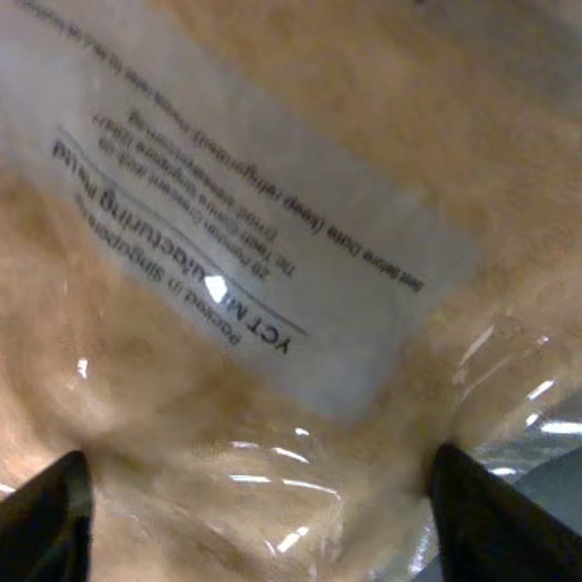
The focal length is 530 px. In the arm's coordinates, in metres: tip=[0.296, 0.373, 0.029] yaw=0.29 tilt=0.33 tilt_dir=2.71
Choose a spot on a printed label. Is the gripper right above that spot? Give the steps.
Printed label: pixel (299, 257)
Where the gripper would land: (260, 477)
Gap right in the picture ≈ 0.008 m
Gap up in the picture ≈ 0.042 m
Picture right, in the arm's axes = (cos(yaw), sin(yaw)) = (cos(0.29), sin(0.29)) = (0.958, 0.286)
Picture up, in the arm's axes = (-sin(yaw), cos(yaw)) = (-0.286, 0.958)
Move = gap right × picture right + gap up × picture up = 0.008 × (0.958, 0.286) + 0.042 × (-0.286, 0.958) = (-0.004, 0.043) m
Target = tip + move = (0.296, 0.373) + (-0.004, 0.043) = (0.292, 0.416) m
Distance to move = √((-0.004)² + 0.043²) = 0.043 m
Lined up (within 0.02 m)? 0.043 ≥ 0.02, so no
